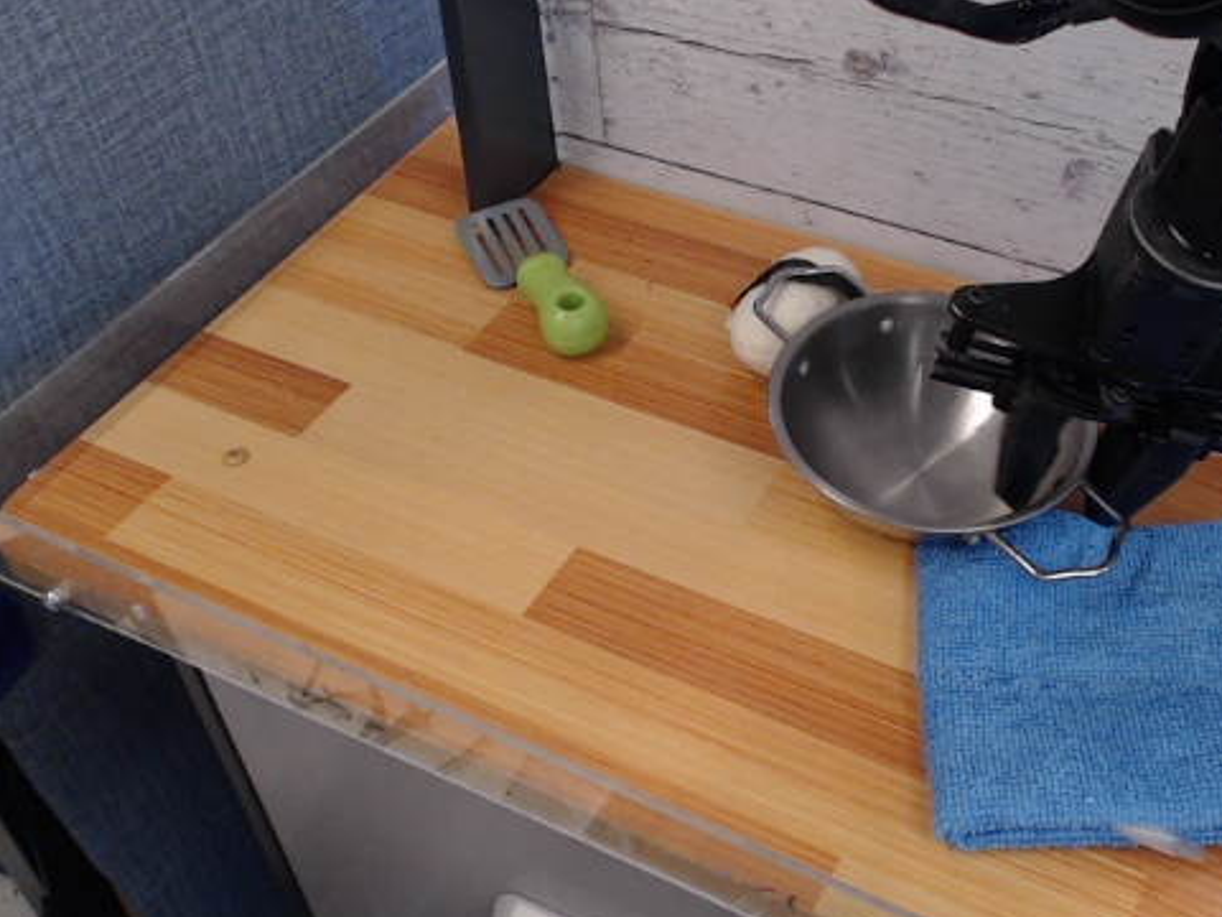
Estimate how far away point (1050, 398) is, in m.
0.415
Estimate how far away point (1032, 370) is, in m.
0.418
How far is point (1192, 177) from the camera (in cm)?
36.2
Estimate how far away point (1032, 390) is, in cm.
41.5
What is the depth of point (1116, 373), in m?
0.404
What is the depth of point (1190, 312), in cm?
38.5
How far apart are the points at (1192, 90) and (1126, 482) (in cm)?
12.3
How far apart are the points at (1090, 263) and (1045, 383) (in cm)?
3.8
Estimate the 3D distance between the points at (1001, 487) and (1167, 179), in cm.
11.1
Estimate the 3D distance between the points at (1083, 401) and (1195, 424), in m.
0.030
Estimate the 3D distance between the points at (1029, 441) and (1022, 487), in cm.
2.2
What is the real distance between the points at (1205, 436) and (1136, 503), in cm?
3.4
